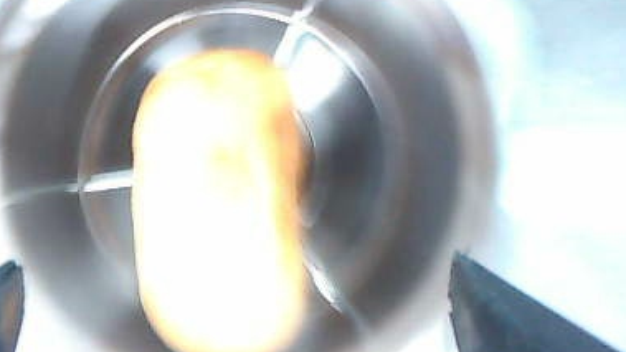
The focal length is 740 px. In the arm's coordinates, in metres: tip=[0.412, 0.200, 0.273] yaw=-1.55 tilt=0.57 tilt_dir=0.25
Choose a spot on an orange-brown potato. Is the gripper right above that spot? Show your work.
Orange-brown potato: at (215, 204)
Where the gripper would land: (285, 264)
Error right in the picture ≈ -0.019 m
Error up in the picture ≈ 0.017 m
Picture right, in the arm's axes = (cos(yaw), sin(yaw)) = (cos(-1.55), sin(-1.55)) = (0.021, -1.000)
Picture up, in the arm's axes = (-sin(yaw), cos(yaw)) = (1.000, 0.021)
Move = error right × picture right + error up × picture up = -0.019 × (0.021, -1.000) + 0.017 × (1.000, 0.021) = (0.017, 0.019) m
Target = tip + move = (0.412, 0.200) + (0.017, 0.019) = (0.429, 0.219) m
Length of the move = √(0.017² + 0.019²) = 0.025 m
Lined up (within 0.02 m)? 0.025 ≥ 0.02, so no
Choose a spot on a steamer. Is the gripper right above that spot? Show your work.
Steamer: at (23, 157)
Where the gripper would land: (285, 264)
Error right in the picture ≈ -0.083 m
Error up in the picture ≈ 0.032 m
Picture right, in the arm's axes = (cos(yaw), sin(yaw)) = (cos(-1.55), sin(-1.55)) = (0.021, -1.000)
Picture up, in the arm's axes = (-sin(yaw), cos(yaw)) = (1.000, 0.021)
Move = error right × picture right + error up × picture up = -0.083 × (0.021, -1.000) + 0.032 × (1.000, 0.021) = (0.030, 0.084) m
Target = tip + move = (0.412, 0.200) + (0.030, 0.084) = (0.442, 0.284) m
Length of the move = √(0.030² + 0.084²) = 0.089 m
Lined up (within 0.02 m)? 0.089 ≥ 0.02, so no
